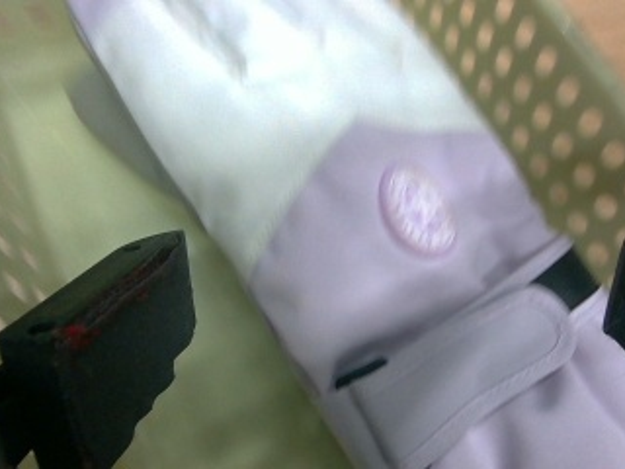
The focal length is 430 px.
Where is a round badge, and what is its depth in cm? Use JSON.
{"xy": [415, 208], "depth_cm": 12.2}
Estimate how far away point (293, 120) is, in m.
0.120
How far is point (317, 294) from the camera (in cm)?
11.4
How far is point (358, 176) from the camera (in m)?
0.118
